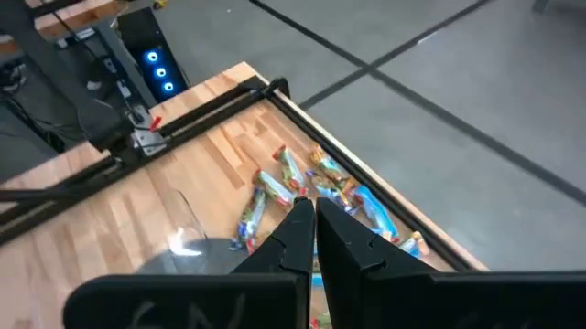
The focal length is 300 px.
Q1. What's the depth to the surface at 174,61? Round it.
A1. About 196 cm from the camera.

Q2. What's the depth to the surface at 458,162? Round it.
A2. About 160 cm from the camera.

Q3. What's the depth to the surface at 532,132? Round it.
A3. About 166 cm from the camera.

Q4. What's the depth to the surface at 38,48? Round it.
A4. About 52 cm from the camera.

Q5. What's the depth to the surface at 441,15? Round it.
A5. About 249 cm from the camera.

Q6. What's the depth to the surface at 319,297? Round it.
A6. About 49 cm from the camera.

